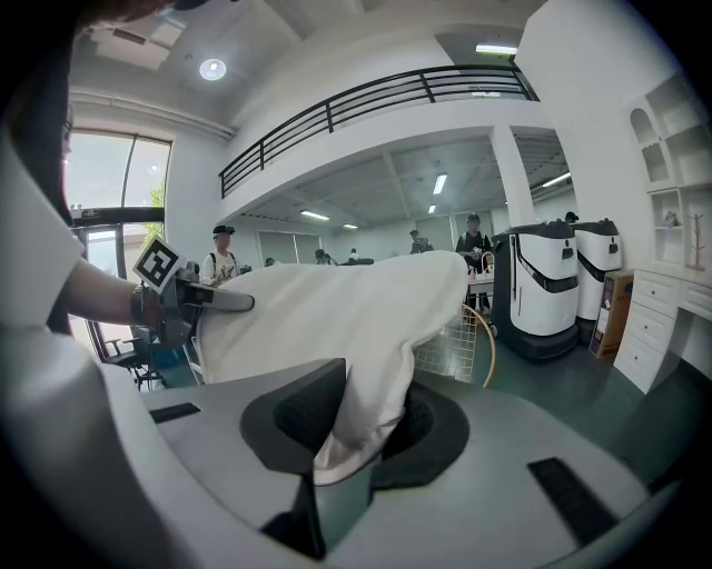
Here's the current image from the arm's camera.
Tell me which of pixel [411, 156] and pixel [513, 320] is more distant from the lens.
Pixel [411, 156].

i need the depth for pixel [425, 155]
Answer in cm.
240cm.

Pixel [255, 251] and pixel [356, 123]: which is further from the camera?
Pixel [255, 251].

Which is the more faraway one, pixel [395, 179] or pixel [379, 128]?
Pixel [395, 179].

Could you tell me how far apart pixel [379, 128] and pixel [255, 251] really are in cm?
430cm.

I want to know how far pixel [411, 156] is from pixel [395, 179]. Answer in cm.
58cm.

